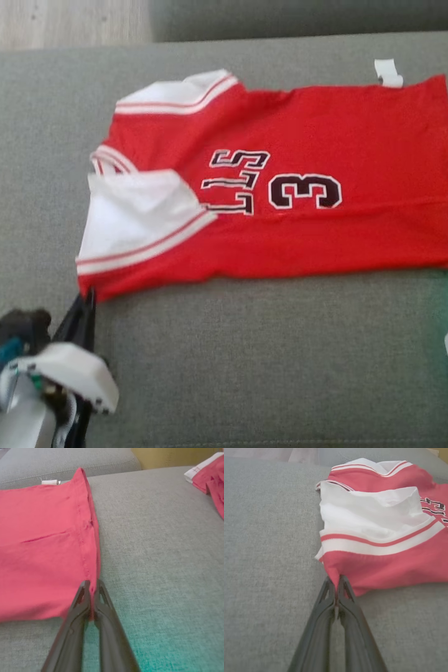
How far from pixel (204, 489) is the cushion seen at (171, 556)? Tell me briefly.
Roughly 5.8 inches.

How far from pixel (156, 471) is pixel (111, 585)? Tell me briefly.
Roughly 10.9 inches.

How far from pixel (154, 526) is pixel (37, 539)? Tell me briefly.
Roughly 4.8 inches.

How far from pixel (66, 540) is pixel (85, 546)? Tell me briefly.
Roughly 0.9 inches.

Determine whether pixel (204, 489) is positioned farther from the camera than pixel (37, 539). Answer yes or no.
yes

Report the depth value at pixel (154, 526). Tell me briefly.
It's 6.8 inches away.

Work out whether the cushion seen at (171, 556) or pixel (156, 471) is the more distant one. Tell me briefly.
Looks like pixel (156, 471).

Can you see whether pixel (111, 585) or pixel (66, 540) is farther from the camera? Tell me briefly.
That would be pixel (66, 540).

